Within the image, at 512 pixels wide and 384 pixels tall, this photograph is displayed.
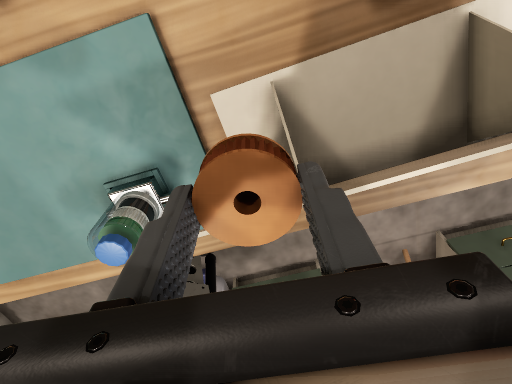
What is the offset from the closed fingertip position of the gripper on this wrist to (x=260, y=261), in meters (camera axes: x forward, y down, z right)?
(1.546, 0.392, 0.030)

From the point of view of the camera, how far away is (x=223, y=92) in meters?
0.408

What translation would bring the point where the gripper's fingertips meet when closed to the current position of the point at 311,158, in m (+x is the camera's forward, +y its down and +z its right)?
(0.305, -0.050, 0.088)

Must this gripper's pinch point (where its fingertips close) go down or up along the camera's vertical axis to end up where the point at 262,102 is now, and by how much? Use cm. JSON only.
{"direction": "up", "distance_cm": 12.3}

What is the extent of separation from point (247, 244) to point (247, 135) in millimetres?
55

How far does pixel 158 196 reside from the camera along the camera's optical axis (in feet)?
1.473

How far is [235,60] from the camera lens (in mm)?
391

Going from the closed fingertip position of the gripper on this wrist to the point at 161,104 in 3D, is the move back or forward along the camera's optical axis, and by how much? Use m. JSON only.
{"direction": "forward", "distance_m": 0.253}

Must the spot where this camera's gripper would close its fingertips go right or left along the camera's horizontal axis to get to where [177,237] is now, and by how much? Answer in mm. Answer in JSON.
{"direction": "left", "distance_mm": 26}

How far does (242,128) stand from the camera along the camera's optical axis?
433 mm

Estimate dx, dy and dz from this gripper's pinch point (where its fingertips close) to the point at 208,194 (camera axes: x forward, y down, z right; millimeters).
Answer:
(-13, 2, -18)

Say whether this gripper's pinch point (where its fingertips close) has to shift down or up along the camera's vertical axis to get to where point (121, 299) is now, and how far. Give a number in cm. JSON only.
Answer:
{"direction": "down", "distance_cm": 3.0}

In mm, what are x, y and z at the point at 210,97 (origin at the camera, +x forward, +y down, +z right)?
(414, -130, -62)

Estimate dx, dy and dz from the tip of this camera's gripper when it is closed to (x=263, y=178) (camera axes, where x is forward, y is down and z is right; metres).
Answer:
(-0.017, -0.005, 0.008)

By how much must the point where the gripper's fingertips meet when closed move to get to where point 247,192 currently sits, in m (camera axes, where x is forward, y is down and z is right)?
(0.011, 0.001, 0.000)

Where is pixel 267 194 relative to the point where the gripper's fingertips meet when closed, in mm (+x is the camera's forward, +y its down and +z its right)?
(-13, 2, 9)

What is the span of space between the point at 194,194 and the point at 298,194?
0.048 m

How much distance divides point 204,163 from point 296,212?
5.2 centimetres

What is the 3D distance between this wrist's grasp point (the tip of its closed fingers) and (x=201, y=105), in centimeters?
30.1

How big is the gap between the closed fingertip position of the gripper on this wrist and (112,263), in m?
0.293
